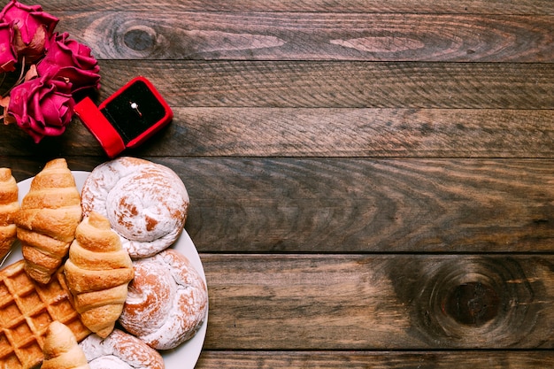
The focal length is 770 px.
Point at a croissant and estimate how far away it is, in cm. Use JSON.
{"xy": [98, 273], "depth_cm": 71.5}
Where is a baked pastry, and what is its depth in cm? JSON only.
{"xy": [49, 219], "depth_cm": 72.1}
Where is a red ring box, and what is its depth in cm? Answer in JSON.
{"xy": [126, 116], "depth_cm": 75.9}
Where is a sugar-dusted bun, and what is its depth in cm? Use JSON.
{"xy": [138, 203], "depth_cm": 73.1}
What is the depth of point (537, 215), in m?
0.820
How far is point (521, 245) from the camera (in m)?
0.819
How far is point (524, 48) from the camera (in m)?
0.828
